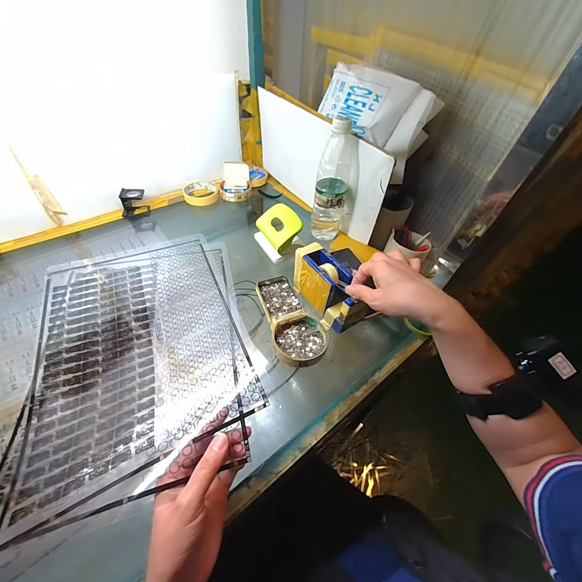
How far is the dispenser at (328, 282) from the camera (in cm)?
42.7
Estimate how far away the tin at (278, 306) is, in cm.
44.5
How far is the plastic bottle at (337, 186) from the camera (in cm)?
52.2
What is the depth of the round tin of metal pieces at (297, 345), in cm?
39.2
